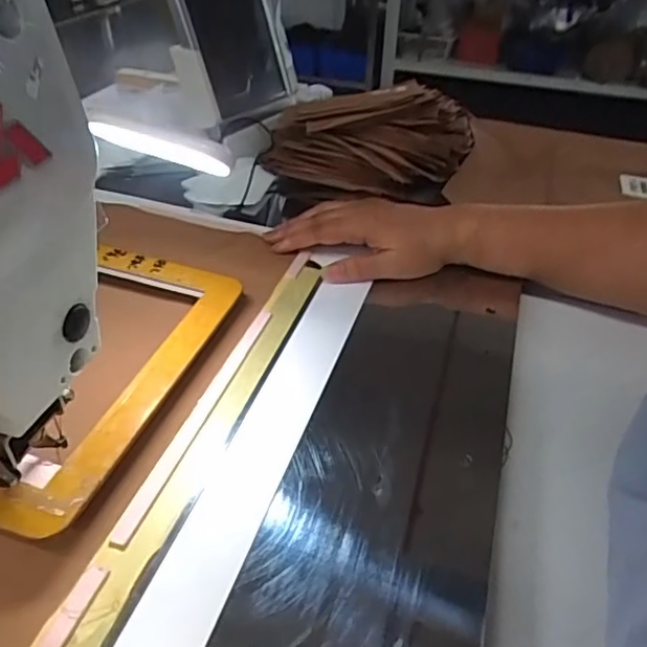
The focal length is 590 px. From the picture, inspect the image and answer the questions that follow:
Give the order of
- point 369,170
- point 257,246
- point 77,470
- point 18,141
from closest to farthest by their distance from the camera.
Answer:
1. point 18,141
2. point 77,470
3. point 257,246
4. point 369,170

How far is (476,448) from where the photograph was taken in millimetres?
367

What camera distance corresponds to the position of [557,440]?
1.226 feet

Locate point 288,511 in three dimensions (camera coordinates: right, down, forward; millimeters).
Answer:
(-19, 104, 326)

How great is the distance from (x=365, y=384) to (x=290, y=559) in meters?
0.138

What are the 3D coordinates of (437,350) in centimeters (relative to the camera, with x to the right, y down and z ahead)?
(8.5, 2.0, 43.7)

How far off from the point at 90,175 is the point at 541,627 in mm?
300

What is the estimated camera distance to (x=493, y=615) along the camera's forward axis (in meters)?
0.294

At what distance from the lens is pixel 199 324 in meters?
0.421

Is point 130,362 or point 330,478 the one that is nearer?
point 330,478

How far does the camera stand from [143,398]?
0.364 metres

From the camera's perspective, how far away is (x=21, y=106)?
0.209 metres

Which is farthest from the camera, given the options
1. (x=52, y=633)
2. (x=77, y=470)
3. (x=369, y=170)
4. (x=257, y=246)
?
(x=369, y=170)

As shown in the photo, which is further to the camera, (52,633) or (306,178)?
(306,178)

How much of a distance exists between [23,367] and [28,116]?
0.104 metres

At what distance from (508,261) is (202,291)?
25.4 cm

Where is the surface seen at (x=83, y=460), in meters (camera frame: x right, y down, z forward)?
(-0.132, 0.075, 0.322)

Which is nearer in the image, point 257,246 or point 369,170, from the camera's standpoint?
point 257,246

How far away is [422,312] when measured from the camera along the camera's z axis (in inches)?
19.16

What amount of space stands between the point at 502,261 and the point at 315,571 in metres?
0.307

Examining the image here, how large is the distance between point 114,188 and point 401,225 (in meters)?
0.309

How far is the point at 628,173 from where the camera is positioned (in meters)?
0.702

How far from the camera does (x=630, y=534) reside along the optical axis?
251 mm
